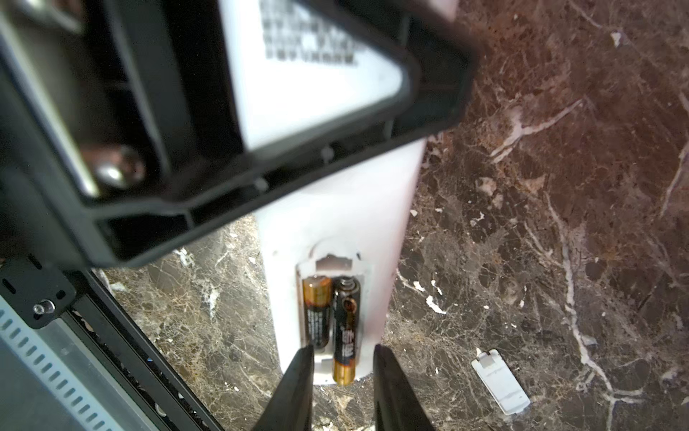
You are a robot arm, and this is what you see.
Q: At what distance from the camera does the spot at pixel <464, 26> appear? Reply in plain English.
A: The depth is 173 millimetres.
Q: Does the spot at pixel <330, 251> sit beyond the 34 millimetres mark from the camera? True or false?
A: True.
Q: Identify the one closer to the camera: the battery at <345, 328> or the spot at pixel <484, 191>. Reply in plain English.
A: The battery at <345, 328>, it seems.
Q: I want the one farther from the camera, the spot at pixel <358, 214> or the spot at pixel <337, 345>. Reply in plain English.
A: The spot at pixel <337, 345> is deeper.
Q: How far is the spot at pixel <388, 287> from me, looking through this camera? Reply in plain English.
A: It's 89 millimetres away.
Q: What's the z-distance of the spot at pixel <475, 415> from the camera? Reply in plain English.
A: Around 228 millimetres.
